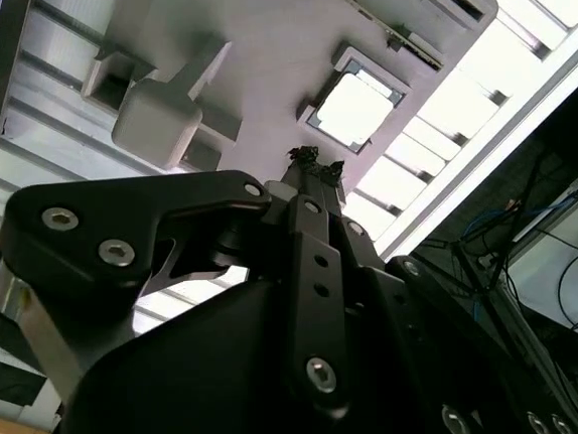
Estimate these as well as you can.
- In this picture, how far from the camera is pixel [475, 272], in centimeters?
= 116.9
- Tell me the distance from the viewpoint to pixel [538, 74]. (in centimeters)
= 29.1
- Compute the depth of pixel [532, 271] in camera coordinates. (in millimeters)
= 1327
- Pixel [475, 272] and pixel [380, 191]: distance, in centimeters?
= 96.1
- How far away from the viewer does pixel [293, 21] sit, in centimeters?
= 26.3
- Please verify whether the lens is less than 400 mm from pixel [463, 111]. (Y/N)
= Y
